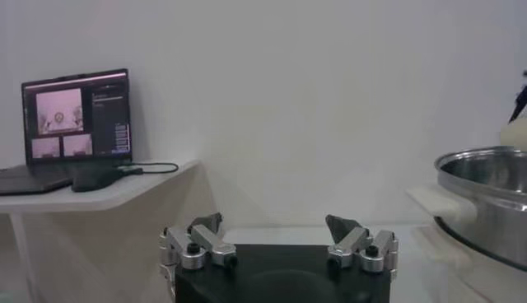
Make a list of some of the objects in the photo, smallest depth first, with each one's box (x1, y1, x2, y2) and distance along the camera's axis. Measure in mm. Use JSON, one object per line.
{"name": "white electric cooker", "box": [408, 184, 527, 303], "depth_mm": 312}
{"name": "silver metal pot", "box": [435, 147, 527, 271], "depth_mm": 410}
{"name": "black computer mouse", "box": [72, 166, 130, 192], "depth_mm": 489}
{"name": "black laptop", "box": [0, 69, 132, 195], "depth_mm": 770}

